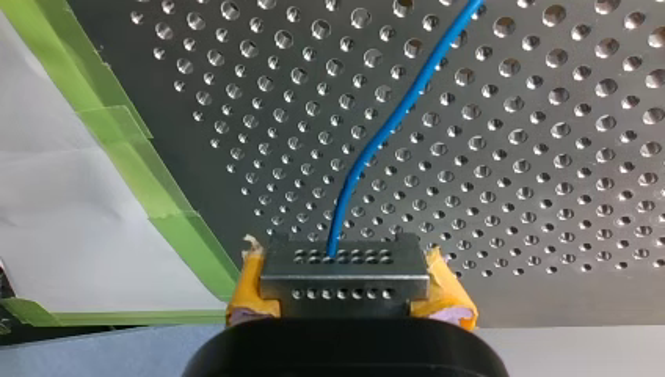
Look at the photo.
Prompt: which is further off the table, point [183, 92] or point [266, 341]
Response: Point [266, 341]

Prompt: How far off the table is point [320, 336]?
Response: 16.9 centimetres

